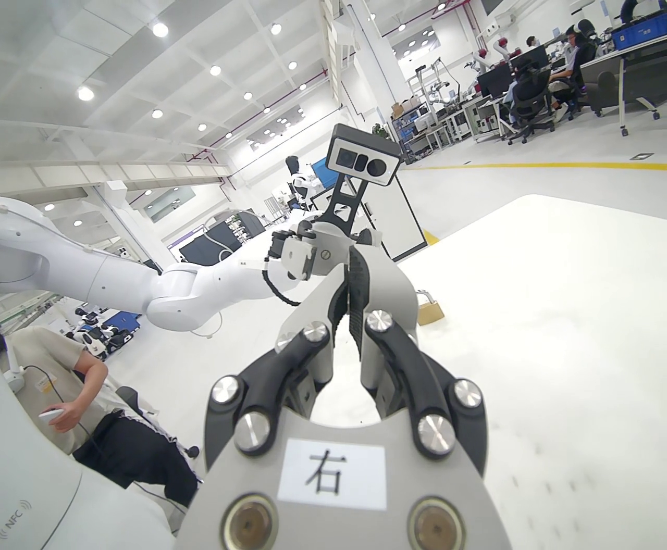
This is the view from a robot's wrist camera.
Measured in 3D, the distance from pixel (367, 99) to pixel (185, 26) is 4.32 m.
The depth of pixel (129, 117) is 3.97 m.
Pixel (410, 237) has a depth from the camera of 2.27 m.
Between pixel (181, 126) and pixel (213, 354), the greater distance from the camera belongs to pixel (181, 126).
As far as I can tell, pixel (185, 26) is 2.84 m from the camera.
